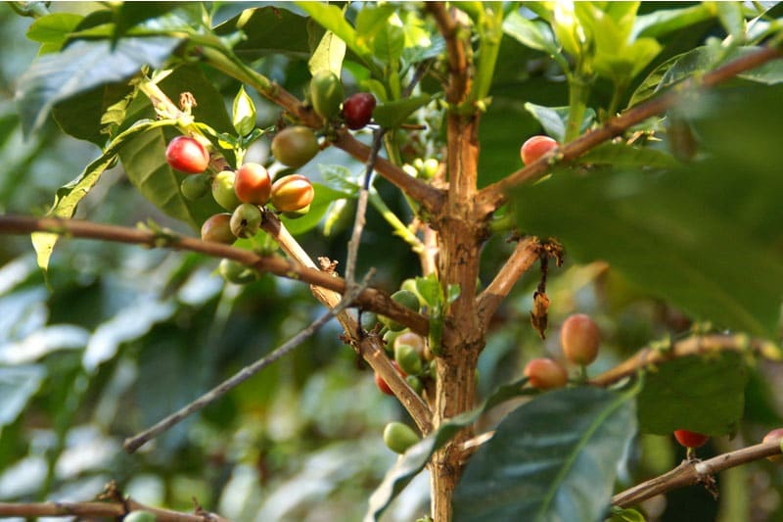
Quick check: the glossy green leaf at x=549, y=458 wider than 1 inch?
yes

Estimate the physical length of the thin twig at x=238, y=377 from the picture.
3 inches

